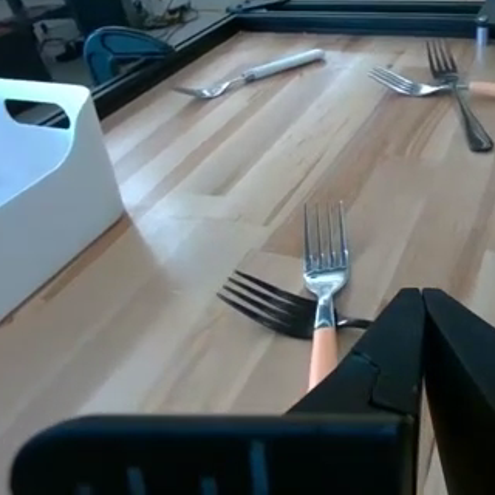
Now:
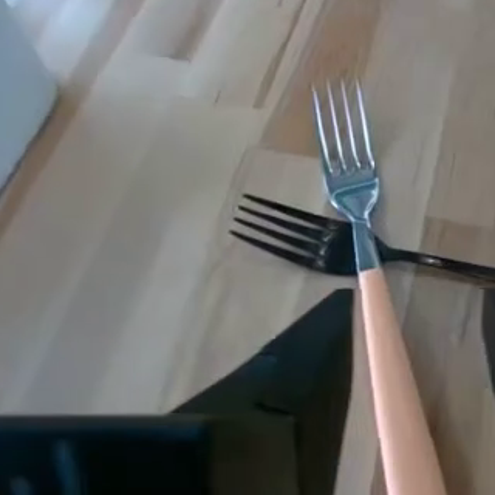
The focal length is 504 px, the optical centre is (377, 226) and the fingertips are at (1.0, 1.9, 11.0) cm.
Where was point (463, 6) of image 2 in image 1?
[437, 165]
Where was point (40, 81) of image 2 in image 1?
[113, 201]
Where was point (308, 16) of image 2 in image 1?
[318, 170]
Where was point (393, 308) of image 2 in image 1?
[339, 359]
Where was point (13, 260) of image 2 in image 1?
[51, 317]
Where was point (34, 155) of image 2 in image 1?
[91, 251]
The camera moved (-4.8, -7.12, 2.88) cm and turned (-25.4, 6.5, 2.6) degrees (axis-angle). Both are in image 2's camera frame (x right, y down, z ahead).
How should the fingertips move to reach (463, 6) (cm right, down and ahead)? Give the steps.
Match in image 1: (437, 165)
Lens distortion: small
With the camera's turn undone = (437, 165) rotated by (25.4, -6.5, -2.6) degrees = (375, -93)
Disparity in y = -93 - 6 = -99 px
Pixels from centre = -93 - 226 = -319 px
Depth = (focal length * move down - pixels from centre * move ahead) / disparity = (504 * (-7.12) - (-319) * 2.88) / (-99) = (-3588.48 - (-918.72)) / (-99) = -2669.76 / (-99) = 27.0 cm
Right of the camera = (x - centre x) * depth / focal length = (463 - 377) * 27.0 / 504 = 4.6 cm
Down from the camera = (y - centre y) * depth / focal length = (6 - 226) * 27.0 / 504 = -11.8 cm
From the fingertips = (right, down, depth) - fingertips = (4.6, -11.8, 27.0) - (1.0, 1.9, 11.0) = (3.6, -13.7, 16.0) cm
Is that point where the fingertips would close? no
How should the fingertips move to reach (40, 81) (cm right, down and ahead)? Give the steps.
Match in image 1: (113, 201)
Lens distortion: small
With the camera's turn undone = (113, 201) rotated by (25.4, -6.5, -2.6) degrees = (-15, -40)
Disparity in y = -40 - 81 = -121 px
Pixels from centre = -40 - 226 = -266 px
Depth = (focal length * move down - pixels from centre * move ahead) / disparity = (504 * (-7.12) - (-266) * 2.88) / (-121) = (-3588.48 - (-766.08)) / (-121) = -2822.4 / (-121) = 23.3 cm
Right of the camera ~ -15.8 cm
Down from the camera ~ -6.8 cm
From the fingertips = (right, down, depth) - fingertips = (-15.8, -6.8, 23.3) - (1.0, 1.9, 11.0) = (-16.8, -8.7, 12.3) cm
Is that point where the fingertips would close? no
